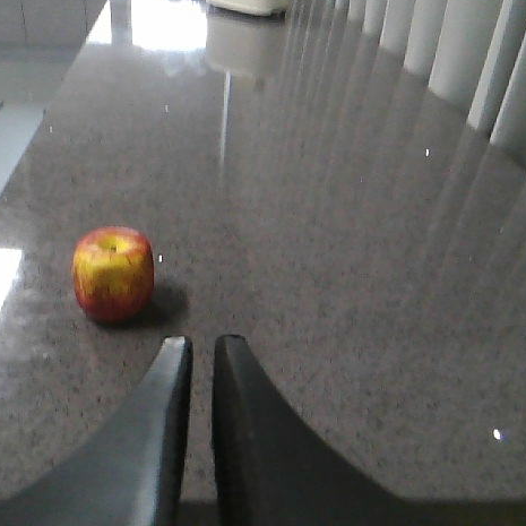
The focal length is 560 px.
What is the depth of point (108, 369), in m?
0.42
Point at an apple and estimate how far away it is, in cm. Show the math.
Pixel: (113, 255)
Opposite edges: (113, 226), (113, 321)
Apparent size = 321 - 226 = 95 px
Actual size ~ 8.0 cm
Depth = focal length * actual size / apparent size = 560 * 8.0 / 95 = 47.2 cm
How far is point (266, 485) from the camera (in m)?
0.07
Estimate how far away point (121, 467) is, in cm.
7.3
